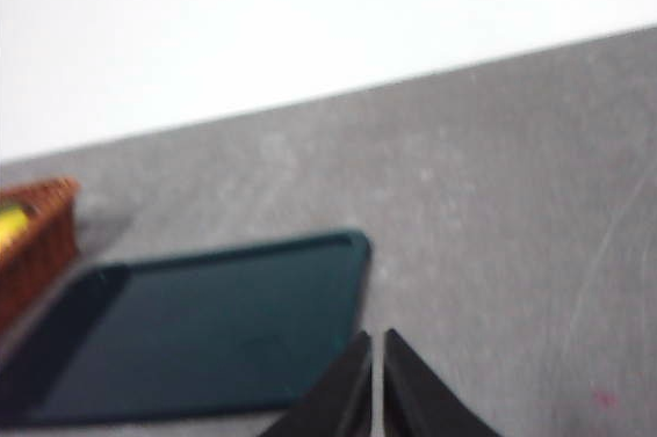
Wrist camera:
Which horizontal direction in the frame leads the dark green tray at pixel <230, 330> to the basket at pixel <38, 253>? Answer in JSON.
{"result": "left"}
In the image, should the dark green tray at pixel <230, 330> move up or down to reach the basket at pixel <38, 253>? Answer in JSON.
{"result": "up"}
